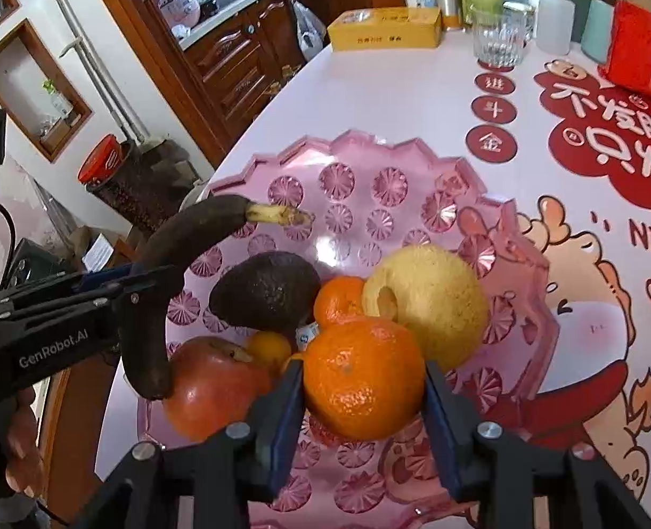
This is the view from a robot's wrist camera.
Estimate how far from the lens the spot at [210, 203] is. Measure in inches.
7.6 inches
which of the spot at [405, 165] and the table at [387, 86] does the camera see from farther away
the table at [387, 86]
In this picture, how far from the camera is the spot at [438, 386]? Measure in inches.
3.6 inches
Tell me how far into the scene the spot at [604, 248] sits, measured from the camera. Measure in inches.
7.9 inches
